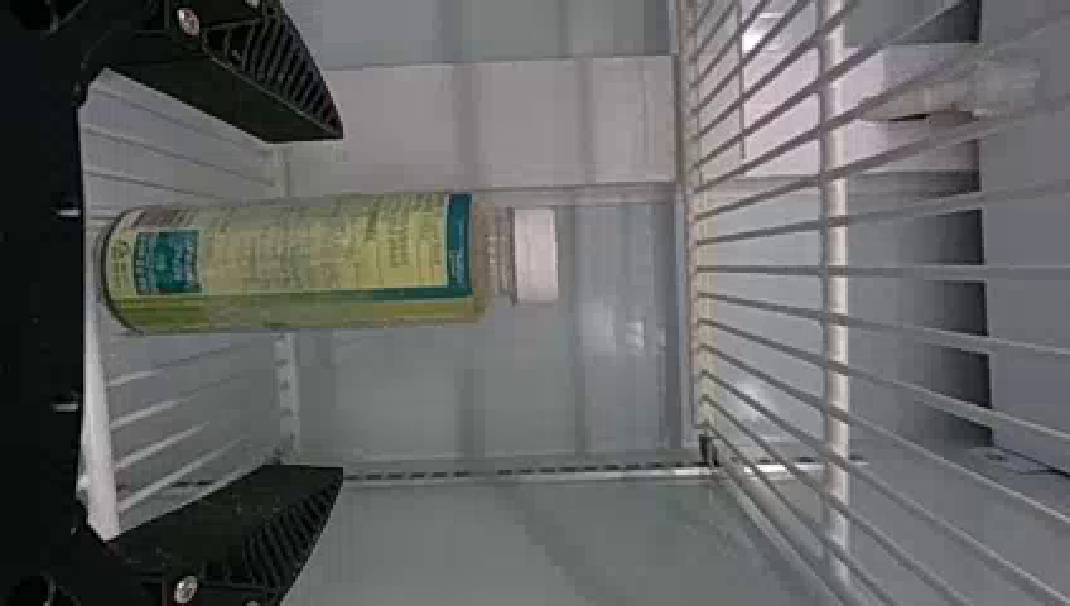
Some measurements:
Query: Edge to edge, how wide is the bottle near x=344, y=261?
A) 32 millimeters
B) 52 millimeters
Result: B
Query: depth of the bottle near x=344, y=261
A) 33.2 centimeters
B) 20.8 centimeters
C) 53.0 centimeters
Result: B
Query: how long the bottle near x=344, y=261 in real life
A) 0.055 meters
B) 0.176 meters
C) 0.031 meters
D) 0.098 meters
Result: B
